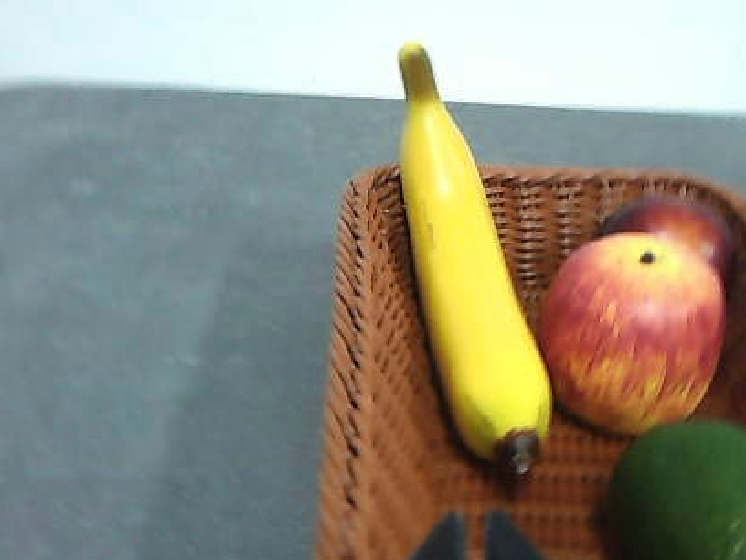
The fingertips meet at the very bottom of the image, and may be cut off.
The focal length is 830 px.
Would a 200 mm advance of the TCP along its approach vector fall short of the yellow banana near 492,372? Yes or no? no
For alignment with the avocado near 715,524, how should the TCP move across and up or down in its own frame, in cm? right by 6.3 cm, down by 5.5 cm
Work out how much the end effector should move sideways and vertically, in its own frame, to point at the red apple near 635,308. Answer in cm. right by 5.6 cm, down by 2.3 cm
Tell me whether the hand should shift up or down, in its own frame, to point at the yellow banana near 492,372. down
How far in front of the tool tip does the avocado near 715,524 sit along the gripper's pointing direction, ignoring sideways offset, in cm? 8.7 cm
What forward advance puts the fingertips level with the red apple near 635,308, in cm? 17.6 cm
